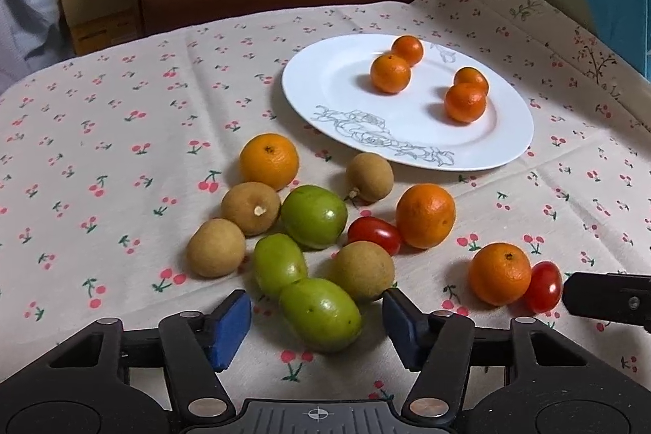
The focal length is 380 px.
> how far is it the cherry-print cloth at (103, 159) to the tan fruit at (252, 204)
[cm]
roughly 13.2 cm
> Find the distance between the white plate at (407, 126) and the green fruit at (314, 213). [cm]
roughly 12.3 cm
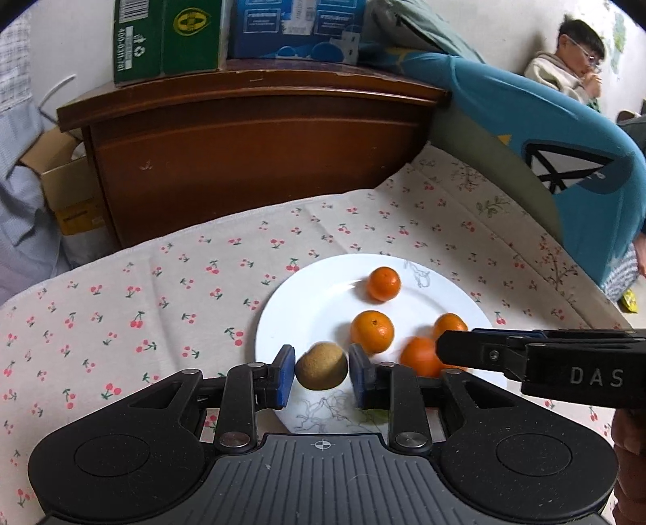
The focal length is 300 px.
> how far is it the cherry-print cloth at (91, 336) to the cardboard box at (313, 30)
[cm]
roughly 55.8 cm
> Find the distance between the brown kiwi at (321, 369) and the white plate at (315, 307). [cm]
roughly 11.5 cm
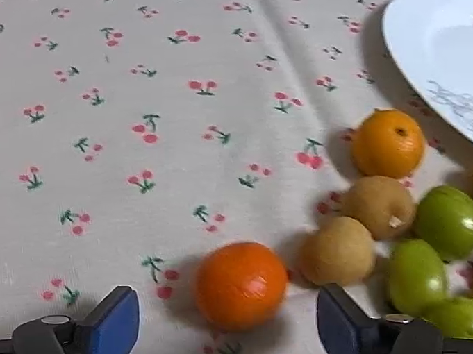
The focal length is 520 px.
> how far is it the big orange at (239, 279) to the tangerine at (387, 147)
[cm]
roughly 9.7 cm
